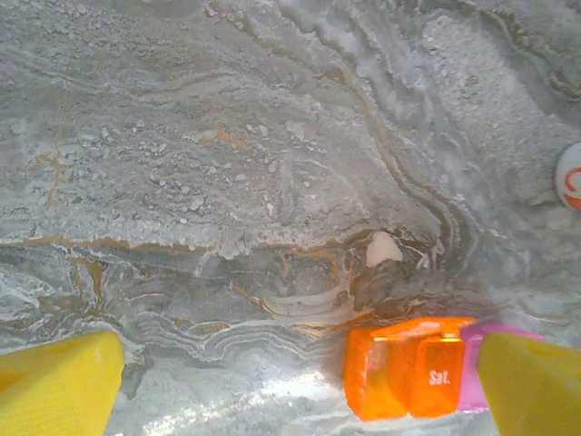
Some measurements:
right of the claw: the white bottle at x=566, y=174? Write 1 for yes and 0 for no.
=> 1
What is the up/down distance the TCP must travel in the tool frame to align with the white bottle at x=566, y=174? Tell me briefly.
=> Moving 0.3 centimetres up aligns it.
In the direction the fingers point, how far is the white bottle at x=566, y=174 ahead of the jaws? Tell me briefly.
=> About 14.0 centimetres, forward only.
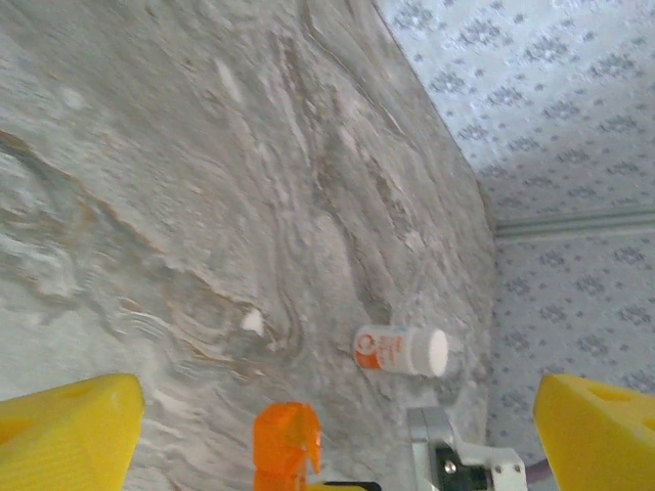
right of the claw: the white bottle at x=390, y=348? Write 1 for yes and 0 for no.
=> 1
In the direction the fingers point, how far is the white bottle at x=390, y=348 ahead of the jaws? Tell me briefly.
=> About 22.4 centimetres, forward only.
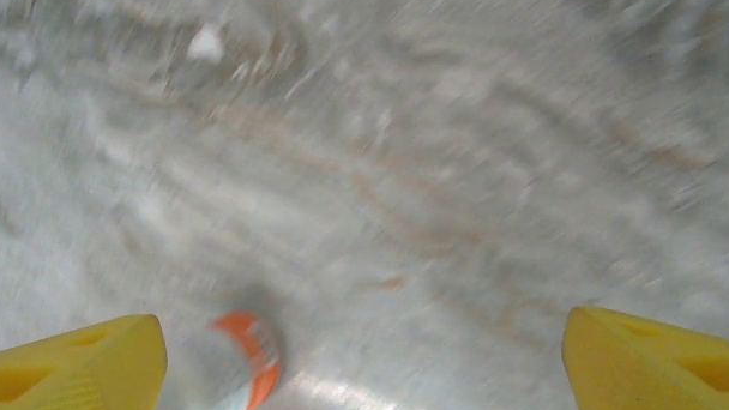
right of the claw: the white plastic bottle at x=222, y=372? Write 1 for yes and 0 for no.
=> 0
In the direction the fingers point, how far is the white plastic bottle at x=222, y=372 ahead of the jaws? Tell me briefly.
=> About 5.6 centimetres, forward only.
